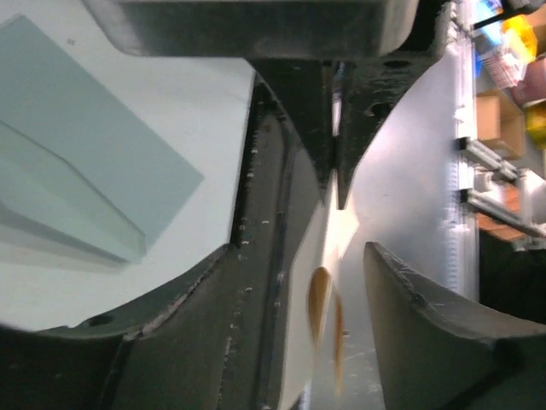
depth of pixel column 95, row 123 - 37 cm
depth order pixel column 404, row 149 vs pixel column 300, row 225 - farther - Pixel column 404, row 149
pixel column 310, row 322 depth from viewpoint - 16 cm
